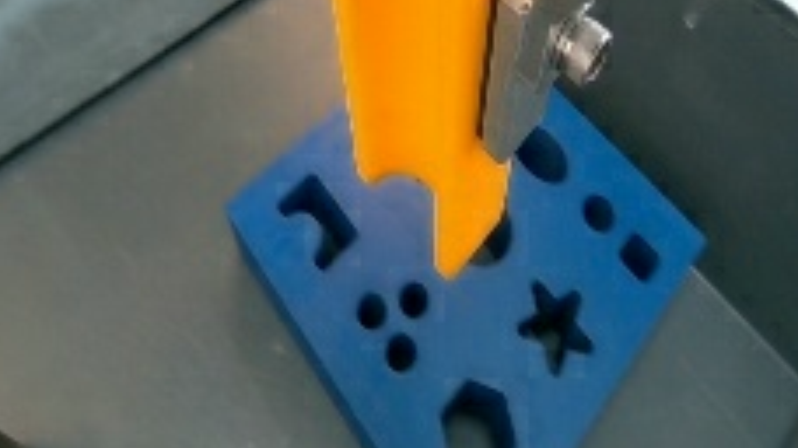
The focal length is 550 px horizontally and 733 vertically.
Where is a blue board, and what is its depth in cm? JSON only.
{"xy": [470, 393], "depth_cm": 33.1}
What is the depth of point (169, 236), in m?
0.405
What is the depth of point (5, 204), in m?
0.410
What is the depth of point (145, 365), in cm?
36.3
